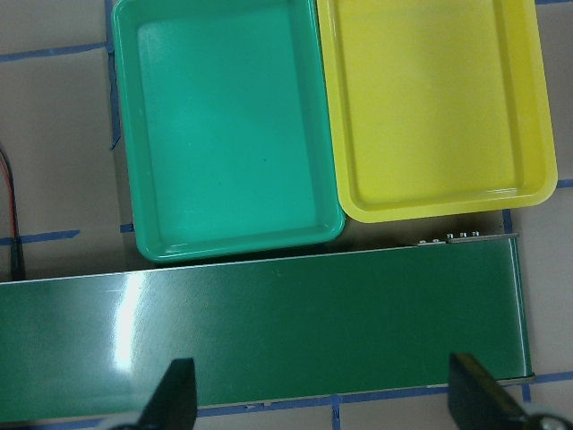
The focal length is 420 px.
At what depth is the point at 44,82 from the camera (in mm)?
536

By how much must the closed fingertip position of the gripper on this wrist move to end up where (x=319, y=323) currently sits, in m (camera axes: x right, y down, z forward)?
(0.021, 0.059, 0.287)

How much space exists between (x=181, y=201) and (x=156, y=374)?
20.3 centimetres

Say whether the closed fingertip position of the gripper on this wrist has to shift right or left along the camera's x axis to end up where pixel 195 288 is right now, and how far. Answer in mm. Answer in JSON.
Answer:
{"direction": "left", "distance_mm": 112}

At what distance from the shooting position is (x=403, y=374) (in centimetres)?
44.3

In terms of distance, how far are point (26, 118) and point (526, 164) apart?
0.634 m

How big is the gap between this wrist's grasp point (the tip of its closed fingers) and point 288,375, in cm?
30.6

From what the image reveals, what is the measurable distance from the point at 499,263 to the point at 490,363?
0.106 metres

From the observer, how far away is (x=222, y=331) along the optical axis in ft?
1.468

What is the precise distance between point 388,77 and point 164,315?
1.284 feet

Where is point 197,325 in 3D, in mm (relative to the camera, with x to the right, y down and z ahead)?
(-98, 119, 448)

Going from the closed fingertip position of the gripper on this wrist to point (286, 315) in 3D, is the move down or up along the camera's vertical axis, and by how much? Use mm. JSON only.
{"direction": "down", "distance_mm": 51}

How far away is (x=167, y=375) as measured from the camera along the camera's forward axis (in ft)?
0.429

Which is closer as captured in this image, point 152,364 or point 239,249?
point 152,364

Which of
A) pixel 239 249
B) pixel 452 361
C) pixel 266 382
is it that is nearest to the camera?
pixel 452 361

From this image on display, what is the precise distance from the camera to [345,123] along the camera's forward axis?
20.02 inches

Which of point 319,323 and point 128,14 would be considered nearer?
point 319,323

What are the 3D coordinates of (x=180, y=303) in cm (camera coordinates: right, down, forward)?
(-11.6, 9.5, 45.0)

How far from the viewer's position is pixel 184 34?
0.532 metres

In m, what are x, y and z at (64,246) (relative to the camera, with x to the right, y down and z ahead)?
(-0.284, 0.040, 0.526)

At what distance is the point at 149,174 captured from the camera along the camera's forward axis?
52.0 centimetres

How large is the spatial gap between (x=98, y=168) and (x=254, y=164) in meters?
0.200

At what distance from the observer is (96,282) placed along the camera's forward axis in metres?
0.452

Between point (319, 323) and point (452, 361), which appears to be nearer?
point (452, 361)

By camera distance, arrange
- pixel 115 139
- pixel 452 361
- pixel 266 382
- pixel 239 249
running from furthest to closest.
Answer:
pixel 115 139 → pixel 239 249 → pixel 266 382 → pixel 452 361

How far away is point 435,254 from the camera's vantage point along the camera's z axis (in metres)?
0.447

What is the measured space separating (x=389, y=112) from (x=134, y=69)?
327 mm
